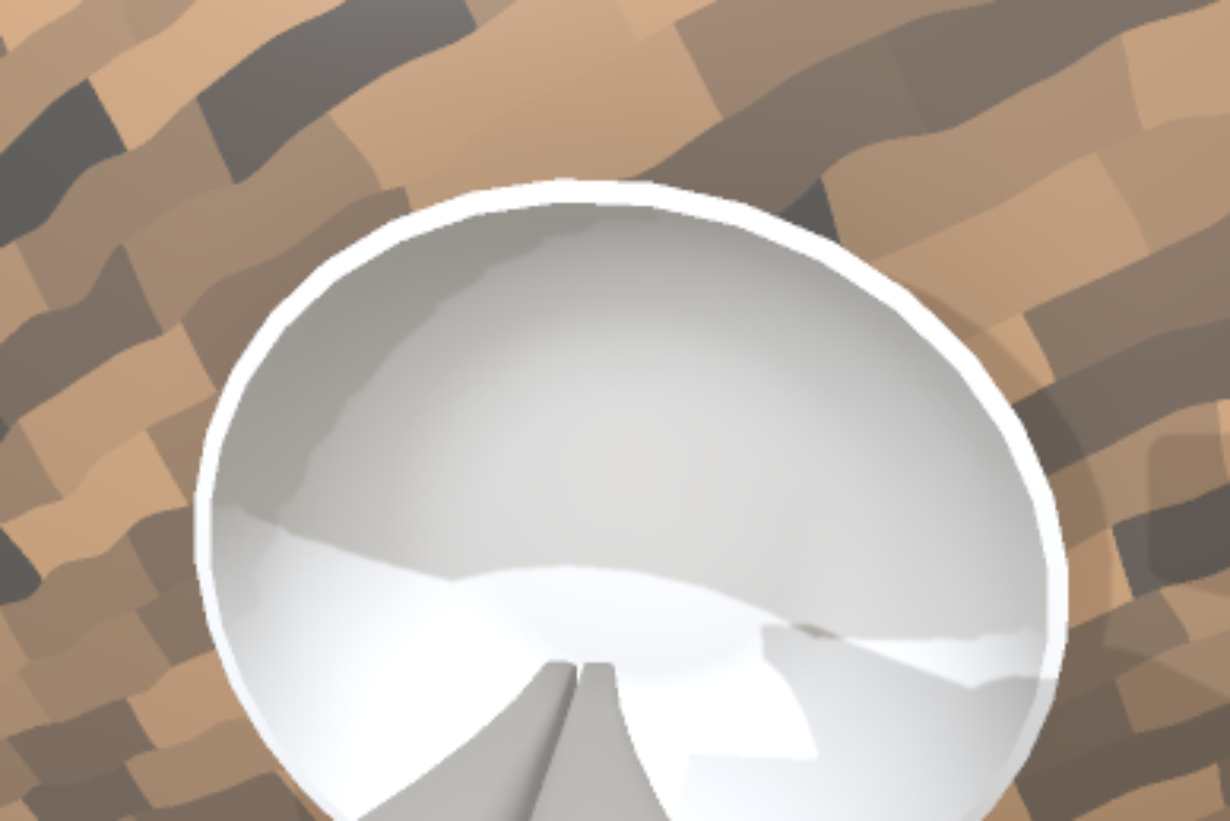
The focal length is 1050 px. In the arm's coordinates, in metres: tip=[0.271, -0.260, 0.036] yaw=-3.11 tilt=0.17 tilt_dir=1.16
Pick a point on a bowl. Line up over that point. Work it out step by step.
Bowl: pixel (645, 524)
Going straight down, the gripper lands at: (640, 504)
Offset right in the image ≈ 0.001 m
Offset up in the image ≈ -0.004 m
Image right, in the arm's axes = (cos(yaw), sin(yaw)) = (cos(-3.11), sin(-3.11)) = (-1.000, -0.032)
Image up, in the arm's axes = (-sin(yaw), cos(yaw)) = (0.032, -1.000)
Move = offset right × image right + offset up × image up = 0.001 × (-1.000, -0.032) + (-0.004) × (0.032, -1.000) = (-0.001, 0.004) m
Target = tip + move = (0.271, -0.260) + (-0.001, 0.004) = (0.270, -0.256) m
Length of the move = √((-0.001)² + 0.004²) = 0.004 m
Lined up to begin with (within 0.02 m)? 0.004 < 0.02, so yes
